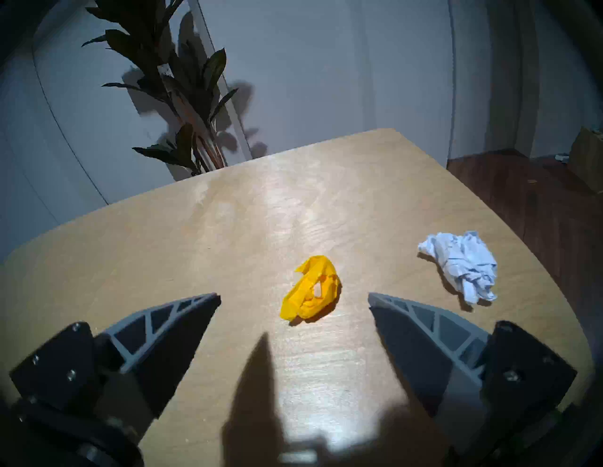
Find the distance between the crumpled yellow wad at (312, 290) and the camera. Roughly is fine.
The crumpled yellow wad at (312, 290) sits 15 cm from the camera.
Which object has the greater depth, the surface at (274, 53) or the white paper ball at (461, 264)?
Seen from the camera, of the surface at (274, 53) and the white paper ball at (461, 264) the further one is the surface at (274, 53).
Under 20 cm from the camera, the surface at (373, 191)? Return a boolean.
False
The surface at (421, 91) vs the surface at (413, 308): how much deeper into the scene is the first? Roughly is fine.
The depth of the surface at (421, 91) exceeds that of the surface at (413, 308) by 107 cm.
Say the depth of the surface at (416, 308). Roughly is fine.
The estimated depth of the surface at (416, 308) from the camera is 9 cm.
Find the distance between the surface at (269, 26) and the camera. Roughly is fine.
The picture puts the surface at (269, 26) at a depth of 109 cm.
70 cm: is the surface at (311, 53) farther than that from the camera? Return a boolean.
True
